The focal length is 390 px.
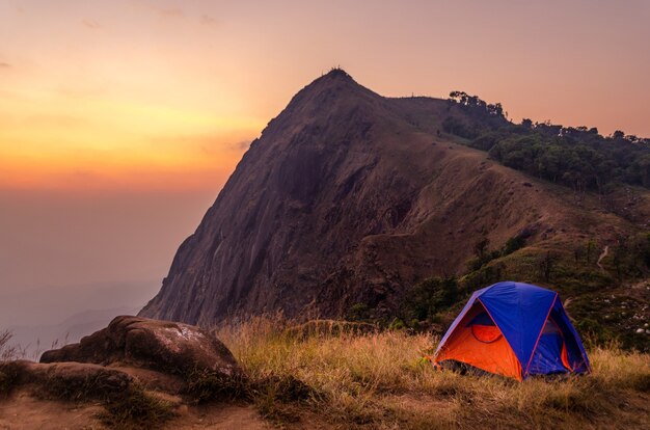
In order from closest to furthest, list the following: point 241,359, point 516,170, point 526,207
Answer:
point 241,359
point 526,207
point 516,170

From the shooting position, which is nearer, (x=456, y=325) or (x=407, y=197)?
(x=456, y=325)

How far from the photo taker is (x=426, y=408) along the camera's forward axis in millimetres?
4527

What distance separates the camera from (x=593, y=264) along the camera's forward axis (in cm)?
2394

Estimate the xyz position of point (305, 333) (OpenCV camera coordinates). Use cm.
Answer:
(-41, 252, 828)

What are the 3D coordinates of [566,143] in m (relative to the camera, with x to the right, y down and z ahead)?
(40.86, -12.04, 66.19)

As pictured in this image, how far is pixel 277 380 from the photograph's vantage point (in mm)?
4293

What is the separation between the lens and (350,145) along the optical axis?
245ft

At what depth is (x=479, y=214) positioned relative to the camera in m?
42.0

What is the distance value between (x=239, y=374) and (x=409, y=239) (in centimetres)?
3782

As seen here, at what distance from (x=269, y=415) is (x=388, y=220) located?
53.4m

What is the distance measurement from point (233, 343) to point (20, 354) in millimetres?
2748

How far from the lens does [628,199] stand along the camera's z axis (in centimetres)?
4025

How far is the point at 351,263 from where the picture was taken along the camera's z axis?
41.1 meters

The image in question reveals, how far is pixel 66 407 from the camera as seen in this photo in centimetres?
339

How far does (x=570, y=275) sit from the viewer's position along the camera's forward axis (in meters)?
22.7

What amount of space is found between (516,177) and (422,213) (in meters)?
11.6

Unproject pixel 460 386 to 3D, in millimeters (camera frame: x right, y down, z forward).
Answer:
(1848, 2343, 5332)

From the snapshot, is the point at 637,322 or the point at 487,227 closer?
the point at 637,322

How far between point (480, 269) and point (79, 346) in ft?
91.7

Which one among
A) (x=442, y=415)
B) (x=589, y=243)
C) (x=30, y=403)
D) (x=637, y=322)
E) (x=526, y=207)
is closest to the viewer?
(x=30, y=403)

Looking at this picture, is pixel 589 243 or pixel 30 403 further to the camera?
pixel 589 243

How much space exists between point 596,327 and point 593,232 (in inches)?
685
